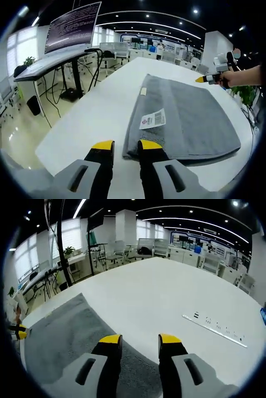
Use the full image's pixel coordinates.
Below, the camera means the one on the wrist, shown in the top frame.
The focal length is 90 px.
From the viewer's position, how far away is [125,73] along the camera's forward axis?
1.328 ft

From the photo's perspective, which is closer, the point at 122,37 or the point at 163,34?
the point at 163,34

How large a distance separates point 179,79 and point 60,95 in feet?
6.55

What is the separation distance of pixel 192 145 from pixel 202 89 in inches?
15.99

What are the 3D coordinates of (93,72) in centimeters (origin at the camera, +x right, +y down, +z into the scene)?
(-124.3, -96.7, 269.3)

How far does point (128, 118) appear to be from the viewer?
17.7 centimetres

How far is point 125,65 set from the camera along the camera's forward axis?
54.3 cm

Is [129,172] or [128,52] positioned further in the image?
[128,52]

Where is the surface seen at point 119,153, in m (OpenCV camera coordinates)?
(-0.017, 0.079, 0.115)

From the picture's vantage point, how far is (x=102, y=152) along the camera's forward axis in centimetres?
7.6

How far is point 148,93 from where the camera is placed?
0.855ft

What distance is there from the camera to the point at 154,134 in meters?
0.14

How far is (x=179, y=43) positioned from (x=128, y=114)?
7.17 meters

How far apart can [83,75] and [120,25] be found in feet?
16.31

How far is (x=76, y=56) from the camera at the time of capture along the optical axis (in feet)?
0.71

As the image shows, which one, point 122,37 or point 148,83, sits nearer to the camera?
point 148,83

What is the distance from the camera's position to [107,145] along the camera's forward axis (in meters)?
0.09
